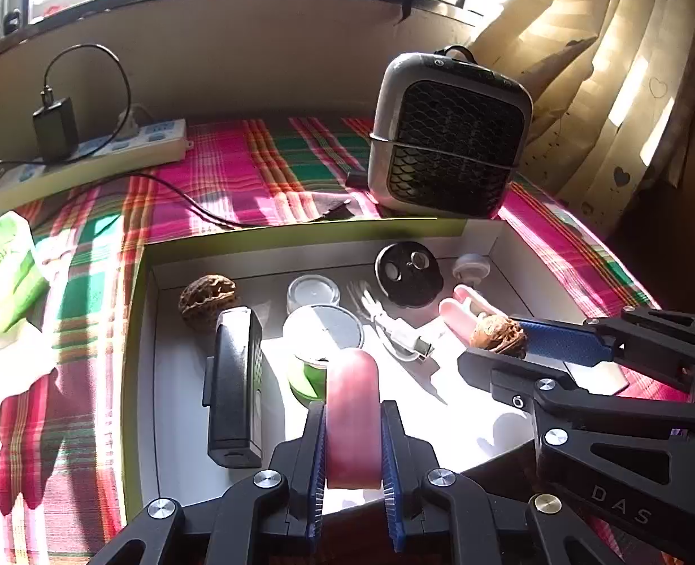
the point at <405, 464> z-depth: 8 cm
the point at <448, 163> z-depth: 24 cm
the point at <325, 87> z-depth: 48 cm
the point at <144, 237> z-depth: 22 cm
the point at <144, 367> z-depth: 14 cm
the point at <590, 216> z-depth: 73 cm
